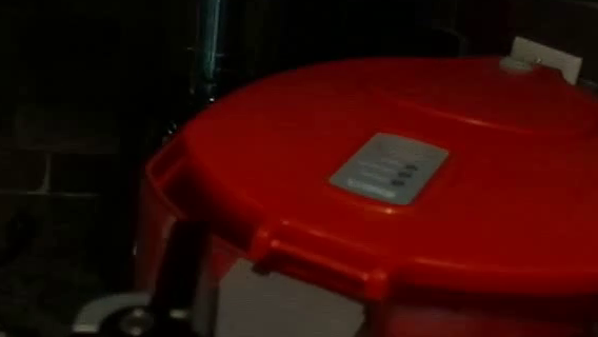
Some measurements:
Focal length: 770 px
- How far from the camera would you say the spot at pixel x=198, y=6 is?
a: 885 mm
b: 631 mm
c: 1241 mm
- b: 631 mm
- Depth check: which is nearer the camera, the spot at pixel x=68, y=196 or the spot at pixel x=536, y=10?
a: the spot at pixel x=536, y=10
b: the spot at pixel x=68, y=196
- a: the spot at pixel x=536, y=10
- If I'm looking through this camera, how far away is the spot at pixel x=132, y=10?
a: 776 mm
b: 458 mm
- a: 776 mm
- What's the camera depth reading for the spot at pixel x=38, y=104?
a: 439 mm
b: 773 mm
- b: 773 mm
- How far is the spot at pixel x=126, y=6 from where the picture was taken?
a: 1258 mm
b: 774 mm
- b: 774 mm
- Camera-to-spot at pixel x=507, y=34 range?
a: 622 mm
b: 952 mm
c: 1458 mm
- a: 622 mm
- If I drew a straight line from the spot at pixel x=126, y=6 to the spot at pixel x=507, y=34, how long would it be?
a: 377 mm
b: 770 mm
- a: 377 mm
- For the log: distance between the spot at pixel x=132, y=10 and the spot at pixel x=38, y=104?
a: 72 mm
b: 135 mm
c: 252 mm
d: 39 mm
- b: 135 mm
